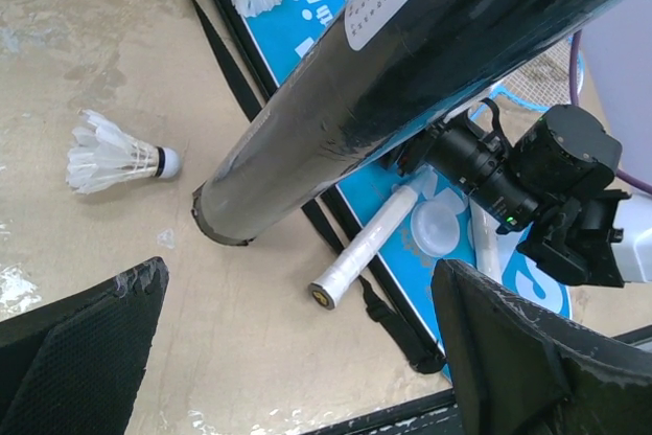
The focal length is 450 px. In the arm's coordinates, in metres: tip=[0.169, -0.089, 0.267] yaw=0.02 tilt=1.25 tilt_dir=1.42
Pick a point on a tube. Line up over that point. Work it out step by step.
Tube: at (460, 7)
Where the gripper would land: (173, 329)
Gap right in the image ~ 0.022 m
Gap up in the image ~ 0.073 m
Image right, in the arm's axes = (cos(yaw), sin(yaw)) = (cos(0.02), sin(0.02)) = (1.000, 0.020)
Image up, in the arm's axes = (-sin(yaw), cos(yaw)) = (-0.020, 1.000)
Move = gap right * image right + gap up * image up = 0.022 * (1.000, 0.020) + 0.073 * (-0.020, 1.000) = (0.021, 0.073) m
New position = tip + move = (0.169, -0.089) + (0.021, 0.073) = (0.190, -0.016) m
Distance to move = sqrt(0.021**2 + 0.073**2) = 0.076 m
Lined up already (within 0.02 m)? 0.076 >= 0.02, so no
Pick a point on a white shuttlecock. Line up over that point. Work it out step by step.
White shuttlecock: at (112, 159)
Where the gripper would land: (173, 329)
Gap right in the image ~ -0.068 m
Gap up in the image ~ 0.116 m
Image right, in the arm's axes = (cos(yaw), sin(yaw)) = (cos(0.02), sin(0.02)) = (1.000, 0.020)
Image up, in the arm's axes = (-sin(yaw), cos(yaw)) = (-0.020, 1.000)
Move = gap right * image right + gap up * image up = -0.068 * (1.000, 0.020) + 0.116 * (-0.020, 1.000) = (-0.070, 0.115) m
New position = tip + move = (0.169, -0.089) + (-0.070, 0.115) = (0.099, 0.026) m
Distance to move = sqrt((-0.070)**2 + 0.115**2) = 0.135 m
Lined up already (within 0.02 m)? 0.135 >= 0.02, so no
